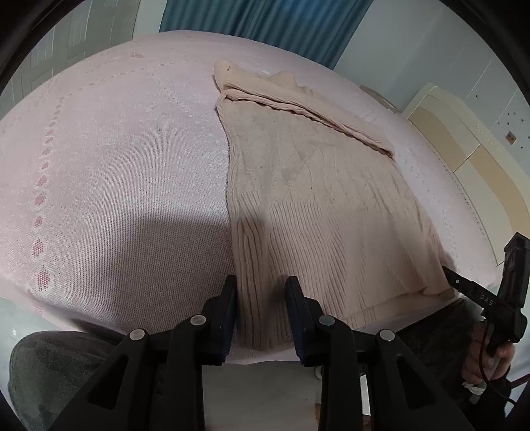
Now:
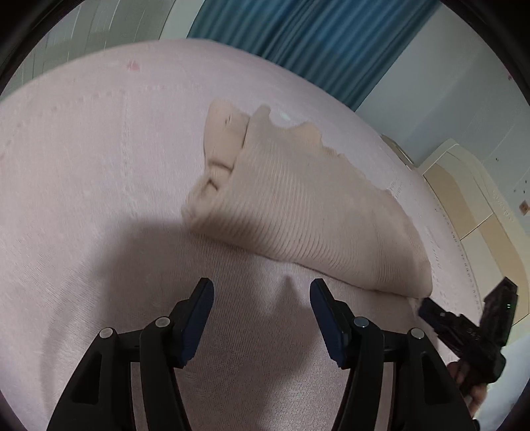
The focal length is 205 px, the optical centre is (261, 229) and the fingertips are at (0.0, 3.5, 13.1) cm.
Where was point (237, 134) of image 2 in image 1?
[239, 73]
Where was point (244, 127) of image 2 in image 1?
[241, 71]
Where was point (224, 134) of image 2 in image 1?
[229, 74]
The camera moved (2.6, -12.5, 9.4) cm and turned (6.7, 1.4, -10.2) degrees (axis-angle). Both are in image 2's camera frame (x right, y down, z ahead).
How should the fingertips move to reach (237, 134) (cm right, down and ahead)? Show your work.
In image 1: (239, 73)
Lens distortion: too large to triangulate
Depth ~ 19.6 cm
Right of the camera ~ -2.5 cm
Down from the camera ~ -10.0 cm
From the fingertips = (right, down, depth) - fingertips = (-2.5, -10.0, 19.6) - (0.0, 3.5, 13.1) = (-2.5, -13.5, 6.5) cm
Is that point where the fingertips would close? no
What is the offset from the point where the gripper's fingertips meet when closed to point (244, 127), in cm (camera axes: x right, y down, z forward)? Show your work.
In image 1: (241, 71)
Lens distortion: too large to triangulate
Depth ~ 20.8 cm
Right of the camera ~ -1.9 cm
Down from the camera ~ -11.4 cm
From the fingertips = (right, down, depth) - fingertips = (-1.9, -11.4, 20.8) - (0.0, 3.5, 13.1) = (-1.9, -14.9, 7.7) cm
Is that point where the fingertips would close? no
